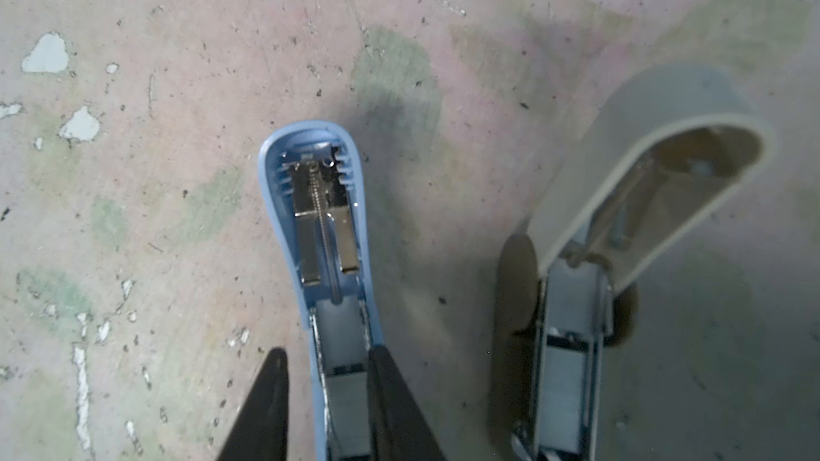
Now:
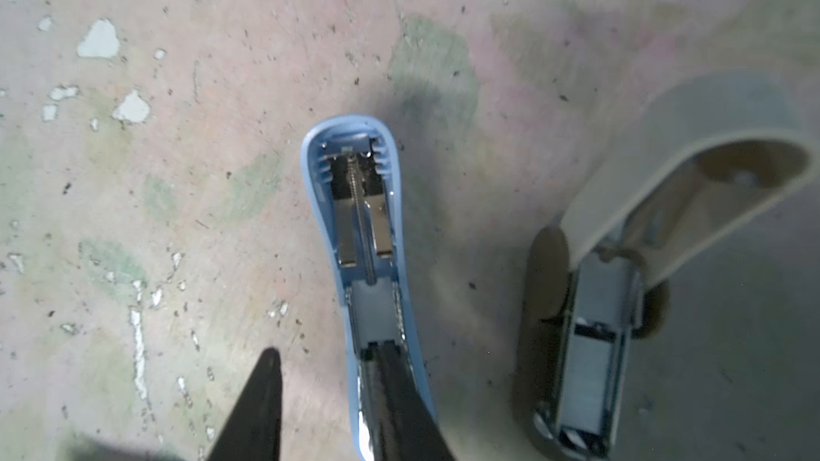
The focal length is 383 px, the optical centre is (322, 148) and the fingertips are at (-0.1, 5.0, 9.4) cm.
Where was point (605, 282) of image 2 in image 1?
[573, 289]
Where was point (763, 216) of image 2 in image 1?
[719, 214]
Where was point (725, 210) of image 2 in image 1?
[685, 206]
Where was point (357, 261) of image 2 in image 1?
[321, 279]
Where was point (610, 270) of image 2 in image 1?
[578, 277]
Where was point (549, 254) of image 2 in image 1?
[517, 262]
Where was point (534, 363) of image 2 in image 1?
[508, 380]
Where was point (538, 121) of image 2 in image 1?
[500, 129]
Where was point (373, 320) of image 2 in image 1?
[339, 343]
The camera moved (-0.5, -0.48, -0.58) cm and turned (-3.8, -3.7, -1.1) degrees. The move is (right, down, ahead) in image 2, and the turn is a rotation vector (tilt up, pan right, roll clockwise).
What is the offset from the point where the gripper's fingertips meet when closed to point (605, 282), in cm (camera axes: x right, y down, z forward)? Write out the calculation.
Match in image 1: (573, 289)
Lens distortion: small
Corrected for the turn = (573, 289) rotated by (3.8, 3.7, 1.1) degrees = (601, 272)
Disparity in y = 272 − 282 = -10 px
Pixels from centre = 272 − 148 = 124 px
Depth = (focal length × move down − pixels from centre × move ahead) / disparity = (383 × (-0.48) − 124 × (-0.58)) / (-10) = (-183.84 − (-71.92)) / (-10) = -111.92 / (-10) = 11.2 cm
Right of the camera ≈ 8.3 cm
Down from the camera ≈ 3.6 cm
Offset = (right, down, depth) − fingertips = (8.3, 3.6, 11.2) − (-0.1, 5.0, 9.4) = (8.4, -1.4, 1.8) cm
Between the fingers? no
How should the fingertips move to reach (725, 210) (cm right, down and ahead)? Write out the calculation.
Match in image 1: (685, 206)
Lens distortion: small
Corrected for the turn = (685, 206) rotated by (3.8, 3.7, 1.1) degrees = (730, 191)
Disparity in y = 191 − 210 = -19 px
Pixels from centre = 191 − 148 = 43 px
Depth = (focal length × move down − pixels from centre × move ahead) / disparity = (383 × (-0.48) − 43 × (-0.58)) / (-19) = (-183.84 − (-24.94)) / (-19) = -158.9 / (-19) = 8.4 cm
Right of the camera ≈ 8.9 cm
Down from the camera ≈ 1.2 cm
Offset = (right, down, depth) − fingertips = (8.9, 1.2, 8.4) − (-0.1, 5.0, 9.4) = (9.0, -3.8, -1.0) cm
Between the fingers? no
